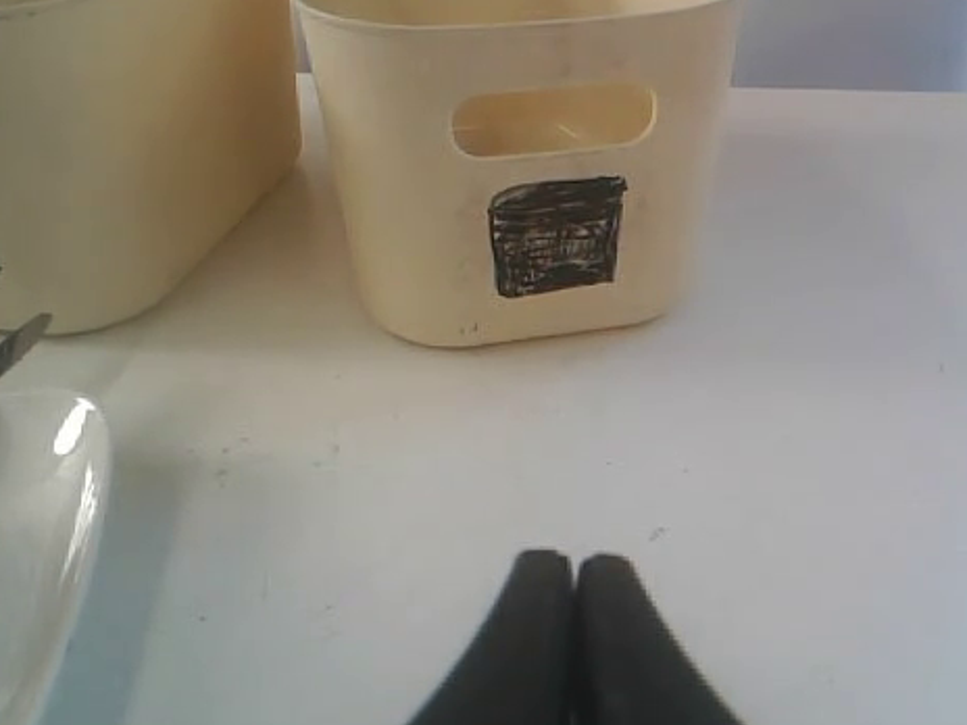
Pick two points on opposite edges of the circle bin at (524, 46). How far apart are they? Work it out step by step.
Actual size ≈ 15.4 cm
Edge pixels: (324, 117), (717, 117)
Apparent size = 717 - 324 = 393 px
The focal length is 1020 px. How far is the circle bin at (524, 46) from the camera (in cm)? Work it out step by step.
Distance = focal length · actual size / apparent size = 1020 · 15.4 / 393 = 40.0 cm
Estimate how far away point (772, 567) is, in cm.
34.9
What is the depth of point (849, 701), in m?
0.306
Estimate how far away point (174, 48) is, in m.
0.432
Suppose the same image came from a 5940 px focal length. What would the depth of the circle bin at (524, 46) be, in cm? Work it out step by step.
Distance = focal length · actual size / apparent size = 5940 · 15.4 / 393 = 232.8 cm
